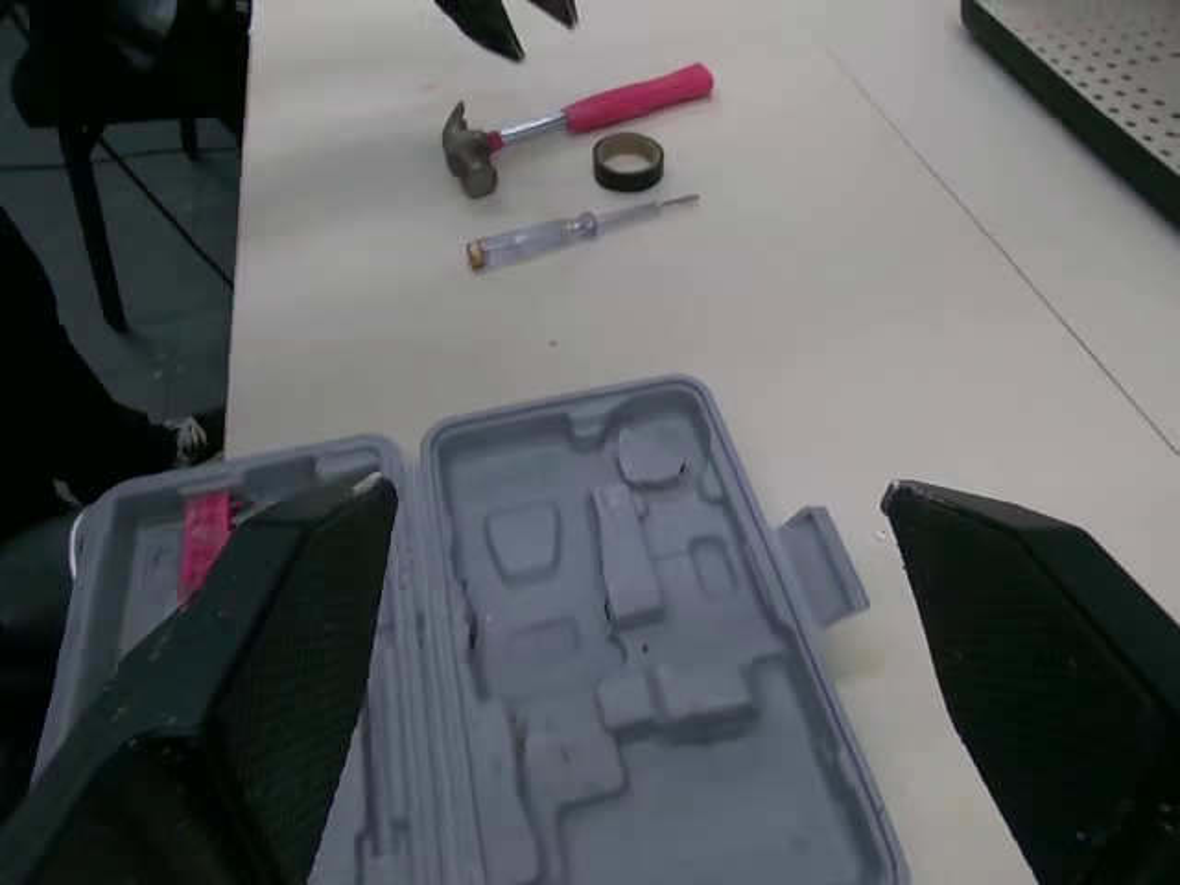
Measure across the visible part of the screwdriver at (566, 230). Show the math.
Actual size ≈ 13.1 cm
Edge pixels: (468, 259), (695, 194)
Apparent size = √((695 - 468)² + (259 - 194)²) = 236 px
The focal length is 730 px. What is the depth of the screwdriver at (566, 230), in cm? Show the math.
Depth = focal length · actual size / apparent size = 730 · 13.1 / 236 = 40.5 cm
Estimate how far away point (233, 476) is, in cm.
28.9
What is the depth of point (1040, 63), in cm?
43.9
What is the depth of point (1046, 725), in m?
0.068
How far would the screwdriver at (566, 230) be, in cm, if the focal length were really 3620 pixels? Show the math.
Depth = focal length · actual size / apparent size = 3620 · 13.1 / 236 = 200.9 cm
